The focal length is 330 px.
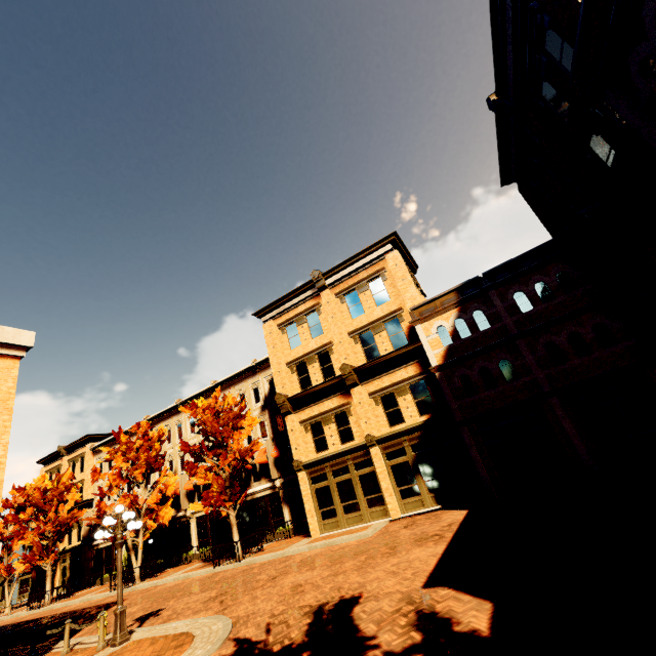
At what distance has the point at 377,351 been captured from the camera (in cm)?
1981

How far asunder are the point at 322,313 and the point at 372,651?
18058mm

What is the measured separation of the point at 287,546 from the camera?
727 inches

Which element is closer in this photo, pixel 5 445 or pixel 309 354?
pixel 5 445

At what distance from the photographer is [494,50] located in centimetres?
1237

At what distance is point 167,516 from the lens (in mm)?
24172

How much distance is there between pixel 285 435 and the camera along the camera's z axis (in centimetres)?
2594

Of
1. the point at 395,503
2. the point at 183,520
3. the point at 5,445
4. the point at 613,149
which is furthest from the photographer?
the point at 183,520

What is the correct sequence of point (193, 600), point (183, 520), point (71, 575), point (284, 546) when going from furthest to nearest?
point (71, 575) > point (183, 520) > point (284, 546) > point (193, 600)

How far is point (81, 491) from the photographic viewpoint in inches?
1465

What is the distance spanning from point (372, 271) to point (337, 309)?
3.35m

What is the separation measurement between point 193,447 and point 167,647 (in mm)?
12383

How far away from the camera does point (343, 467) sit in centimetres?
1888

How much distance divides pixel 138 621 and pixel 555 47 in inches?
964

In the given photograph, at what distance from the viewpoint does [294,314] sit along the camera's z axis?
921 inches

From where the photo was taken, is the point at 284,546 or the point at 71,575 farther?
the point at 71,575

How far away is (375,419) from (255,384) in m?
13.6

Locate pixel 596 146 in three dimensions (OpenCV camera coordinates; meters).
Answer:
(8.84, -6.00, 10.82)

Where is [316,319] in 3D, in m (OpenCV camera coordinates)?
(-0.81, -0.60, 22.50)

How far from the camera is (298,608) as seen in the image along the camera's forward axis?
840 centimetres

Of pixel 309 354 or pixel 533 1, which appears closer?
pixel 533 1

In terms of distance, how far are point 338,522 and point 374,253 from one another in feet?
52.5

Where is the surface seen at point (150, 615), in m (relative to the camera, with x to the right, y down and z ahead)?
(-6.87, 11.11, 12.68)
